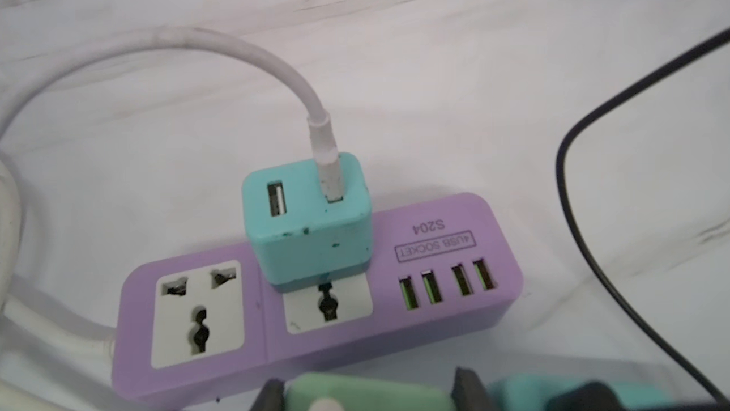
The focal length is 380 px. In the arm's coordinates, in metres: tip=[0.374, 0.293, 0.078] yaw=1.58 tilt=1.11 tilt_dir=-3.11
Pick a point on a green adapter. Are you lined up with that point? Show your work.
Green adapter: at (377, 402)
Going straight down, the gripper lands at: (354, 407)
Error right in the image ~ 0.006 m
Error up in the image ~ -0.001 m
Image right, in the arm's axes = (cos(yaw), sin(yaw)) = (cos(1.58), sin(1.58)) = (-0.009, 1.000)
Image up, in the arm's axes = (-sin(yaw), cos(yaw)) = (-1.000, -0.009)
Move = error right * image right + error up * image up = 0.006 * (-0.009, 1.000) + (-0.001) * (-1.000, -0.009) = (0.001, 0.006) m
New position = tip + move = (0.374, 0.293) + (0.001, 0.006) = (0.375, 0.299) m
Distance to move = sqrt(0.001**2 + 0.006**2) = 0.006 m
Lined up (within 0.02 m)? 0.006 < 0.02, so yes
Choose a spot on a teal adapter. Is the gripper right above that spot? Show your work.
Teal adapter: at (307, 217)
Going straight down, the gripper lands at: (354, 407)
Error right in the image ~ -0.014 m
Error up in the image ~ 0.048 m
Image right, in the arm's axes = (cos(yaw), sin(yaw)) = (cos(1.58), sin(1.58)) = (-0.009, 1.000)
Image up, in the arm's axes = (-sin(yaw), cos(yaw)) = (-1.000, -0.009)
Move = error right * image right + error up * image up = -0.014 * (-0.009, 1.000) + 0.048 * (-1.000, -0.009) = (-0.048, -0.014) m
New position = tip + move = (0.374, 0.293) + (-0.048, -0.014) = (0.326, 0.279) m
Distance to move = sqrt((-0.048)**2 + (-0.014)**2) = 0.050 m
Lined up (within 0.02 m)? 0.050 >= 0.02, so no
